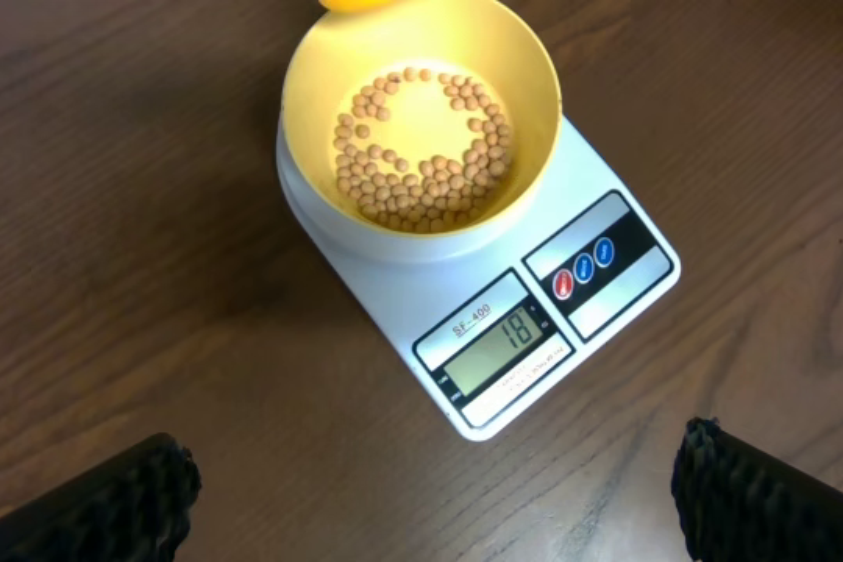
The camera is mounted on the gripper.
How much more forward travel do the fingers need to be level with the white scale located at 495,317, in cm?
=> Estimated 15.7cm.
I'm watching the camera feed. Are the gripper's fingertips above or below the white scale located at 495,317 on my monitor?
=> The gripper's fingertips appear below the white scale located at 495,317 in the picture.
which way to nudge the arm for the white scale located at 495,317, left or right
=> I'm going with right.
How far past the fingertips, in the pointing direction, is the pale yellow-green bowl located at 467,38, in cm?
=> That'd be 20.3cm.
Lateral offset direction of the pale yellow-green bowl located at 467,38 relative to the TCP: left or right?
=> I'd say right.
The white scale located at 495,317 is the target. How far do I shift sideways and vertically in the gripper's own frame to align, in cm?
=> The gripper should go 3.1cm right and 6.0cm down.
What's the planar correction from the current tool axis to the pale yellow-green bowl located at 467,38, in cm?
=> You'd move 1.6cm right and 7.0cm up.
